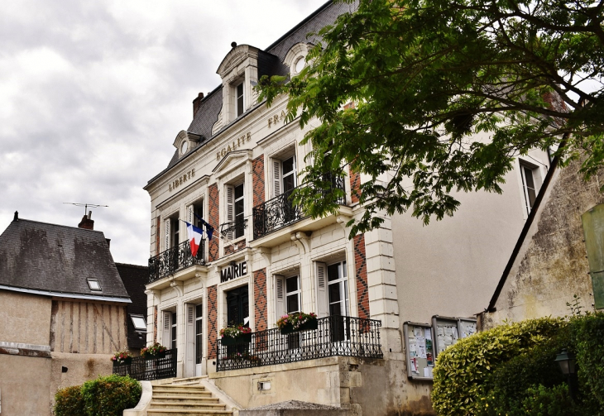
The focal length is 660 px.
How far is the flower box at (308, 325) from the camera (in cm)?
1239.1
